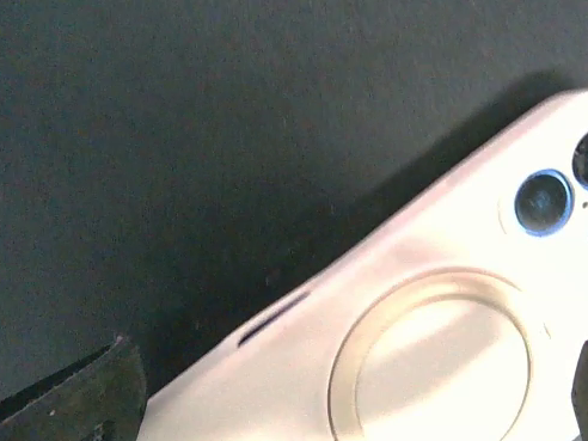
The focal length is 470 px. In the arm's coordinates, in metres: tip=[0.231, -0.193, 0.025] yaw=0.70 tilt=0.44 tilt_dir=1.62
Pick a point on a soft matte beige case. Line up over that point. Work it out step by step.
Soft matte beige case: pixel (417, 373)
Where the gripper would land: (351, 359)
Gap right in the image ≈ 0.015 m
Gap up in the image ≈ -0.005 m
Image right, in the arm's axes = (cos(yaw), sin(yaw)) = (cos(0.70), sin(0.70)) = (0.765, 0.644)
Image up, in the arm's axes = (-sin(yaw), cos(yaw)) = (-0.644, 0.765)
Move = gap right × image right + gap up × image up = 0.015 × (0.765, 0.644) + (-0.005) × (-0.644, 0.765) = (0.015, 0.006) m
New position = tip + move = (0.231, -0.193) + (0.015, 0.006) = (0.246, -0.187) m
Length of the move = √(0.015² + 0.006²) = 0.016 m
Lined up to begin with (within 0.02 m)? 0.016 < 0.02, so yes
